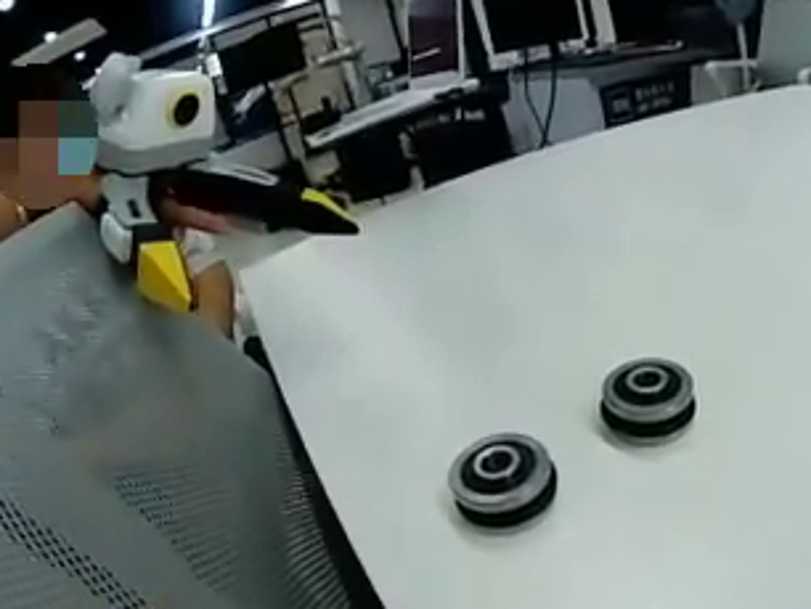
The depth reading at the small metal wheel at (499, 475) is 21.7 cm.
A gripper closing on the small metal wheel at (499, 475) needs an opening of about 4.3 cm.
